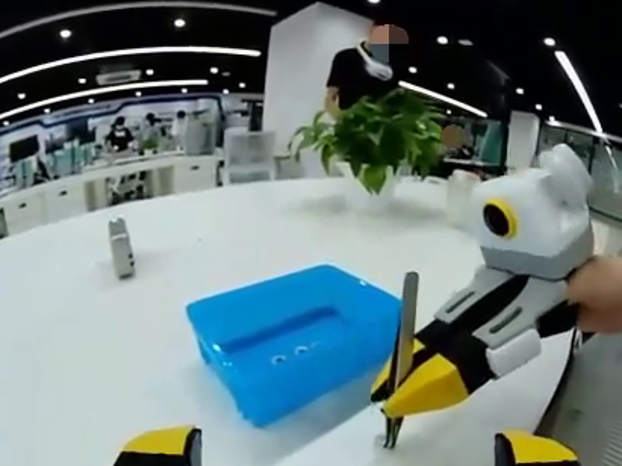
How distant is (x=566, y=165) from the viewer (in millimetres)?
141

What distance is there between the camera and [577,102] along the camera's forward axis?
3540mm

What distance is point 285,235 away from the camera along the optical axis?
2.051 feet

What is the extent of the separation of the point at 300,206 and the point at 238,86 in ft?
16.081

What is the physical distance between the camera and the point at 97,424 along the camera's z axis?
0.179m

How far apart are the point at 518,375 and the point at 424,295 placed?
0.176 metres

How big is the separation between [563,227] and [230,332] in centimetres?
28.3

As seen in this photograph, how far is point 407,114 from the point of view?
2.337 feet

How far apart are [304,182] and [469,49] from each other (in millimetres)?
3735

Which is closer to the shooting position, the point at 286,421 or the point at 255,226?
the point at 286,421

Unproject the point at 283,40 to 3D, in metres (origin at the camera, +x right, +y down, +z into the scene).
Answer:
(-0.395, -2.331, 3.335)

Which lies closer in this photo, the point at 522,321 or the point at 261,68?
the point at 522,321

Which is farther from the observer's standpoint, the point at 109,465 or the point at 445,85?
the point at 445,85

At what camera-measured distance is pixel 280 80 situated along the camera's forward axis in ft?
11.277

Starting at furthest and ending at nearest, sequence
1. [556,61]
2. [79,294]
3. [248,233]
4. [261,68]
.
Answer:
[261,68], [556,61], [248,233], [79,294]

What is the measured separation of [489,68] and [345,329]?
2027 mm

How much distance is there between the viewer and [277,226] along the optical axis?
2.242 feet

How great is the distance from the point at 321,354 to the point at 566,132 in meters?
5.767

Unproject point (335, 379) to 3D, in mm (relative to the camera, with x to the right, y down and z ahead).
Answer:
(17, 115, 233)

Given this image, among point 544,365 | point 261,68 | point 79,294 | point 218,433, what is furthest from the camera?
point 261,68

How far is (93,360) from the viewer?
251 mm

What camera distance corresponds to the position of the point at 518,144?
4.582m

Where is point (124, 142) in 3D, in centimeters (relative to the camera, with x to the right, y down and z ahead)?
(-305.5, -156.2, 445.7)
